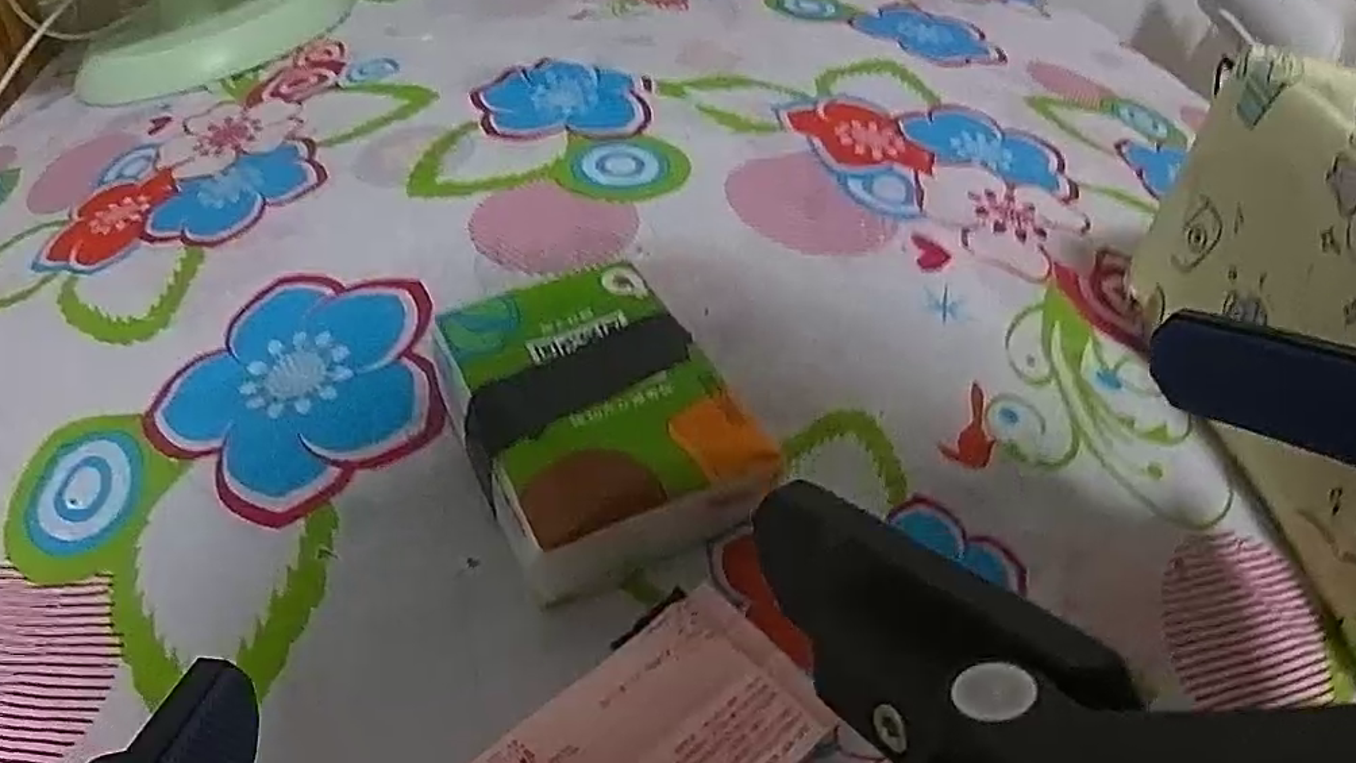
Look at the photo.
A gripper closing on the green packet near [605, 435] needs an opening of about 5.4 centimeters.
